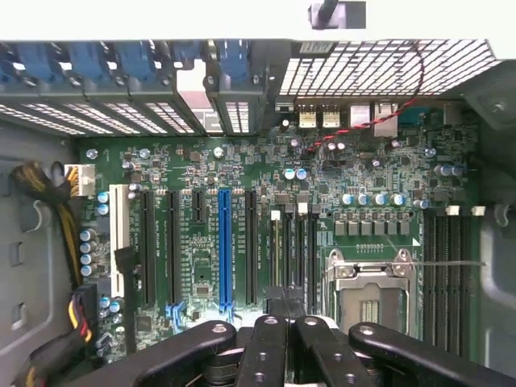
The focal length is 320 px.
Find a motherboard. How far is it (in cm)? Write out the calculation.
Pixel: (226, 219)
Endpoints: (82, 243), (478, 231)
Size in the image = √((478 - 82)² + (243 - 231)²) = 396 px
True size ≈ 31.6 cm
Distance from the camera = focal length · true size / size in the image = 320 · 31.6 / 396 = 25.5 cm
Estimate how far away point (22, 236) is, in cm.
19.9
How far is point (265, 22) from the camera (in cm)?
10.2
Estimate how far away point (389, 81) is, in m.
0.189
